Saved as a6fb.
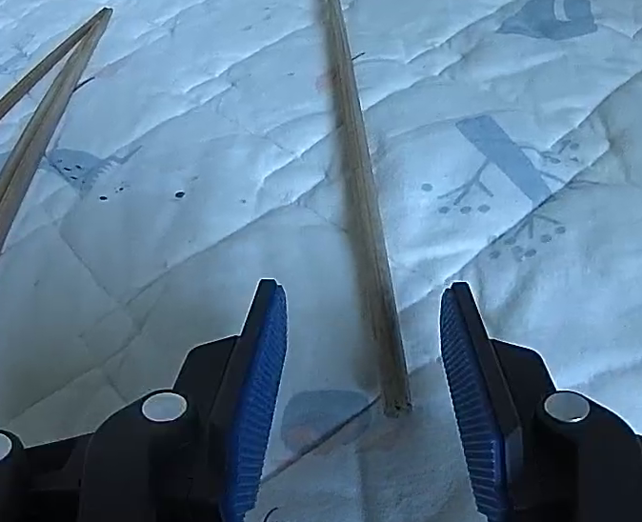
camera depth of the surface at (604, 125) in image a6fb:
178 millimeters.
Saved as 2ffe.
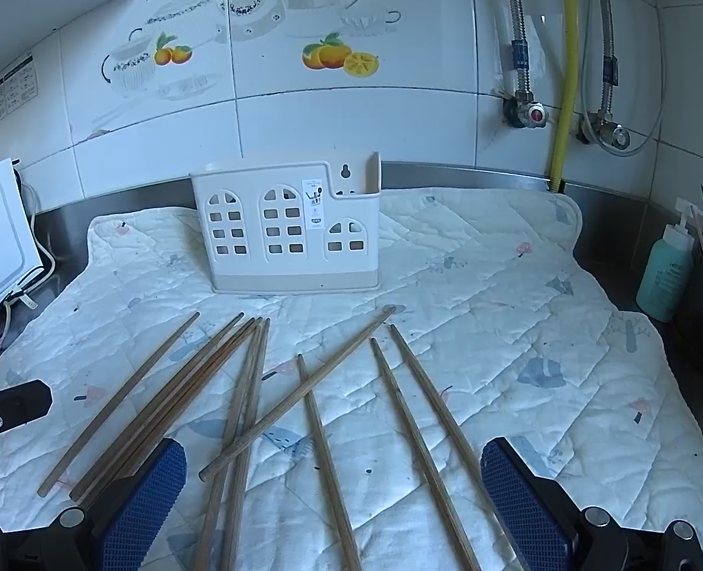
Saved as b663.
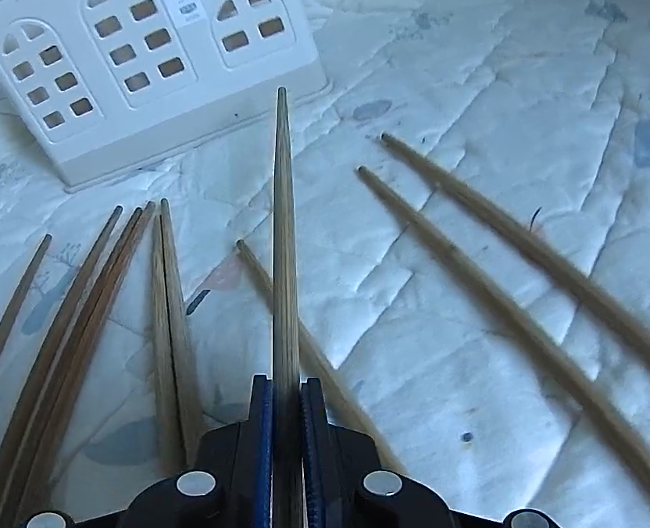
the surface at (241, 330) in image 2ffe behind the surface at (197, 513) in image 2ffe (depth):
157 millimeters.
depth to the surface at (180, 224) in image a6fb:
191 millimeters.
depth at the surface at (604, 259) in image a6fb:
146 millimeters.
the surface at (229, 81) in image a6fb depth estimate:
240 millimeters.
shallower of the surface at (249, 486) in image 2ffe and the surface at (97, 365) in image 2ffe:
The surface at (249, 486) in image 2ffe.
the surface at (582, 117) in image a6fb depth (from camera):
183 millimeters.
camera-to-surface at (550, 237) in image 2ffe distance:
478 millimeters.
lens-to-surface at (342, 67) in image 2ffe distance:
429 millimeters.
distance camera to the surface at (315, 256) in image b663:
192 millimeters.
